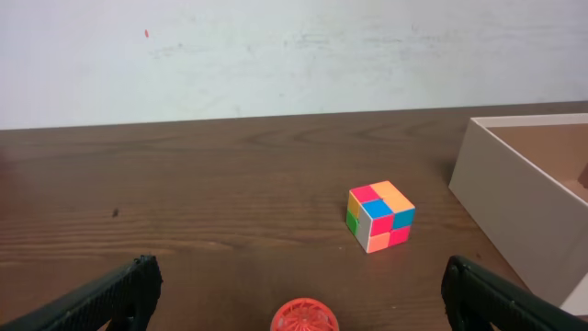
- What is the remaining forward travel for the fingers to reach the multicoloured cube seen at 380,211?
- Approximately 17.2 centimetres.
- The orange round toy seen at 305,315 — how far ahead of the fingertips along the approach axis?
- Close to 8.4 centimetres.
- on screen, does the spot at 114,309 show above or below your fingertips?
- In the picture, the spot at 114,309 is below the fingertips.
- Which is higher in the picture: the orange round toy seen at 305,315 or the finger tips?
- In the picture, the finger tips appear higher than the orange round toy seen at 305,315.
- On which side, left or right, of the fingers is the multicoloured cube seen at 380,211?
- I'm going with right.
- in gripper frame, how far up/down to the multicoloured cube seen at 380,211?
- It's 9.5 centimetres down.
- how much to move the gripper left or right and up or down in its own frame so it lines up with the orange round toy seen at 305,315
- Move 0.8 centimetres right and 13.2 centimetres down.
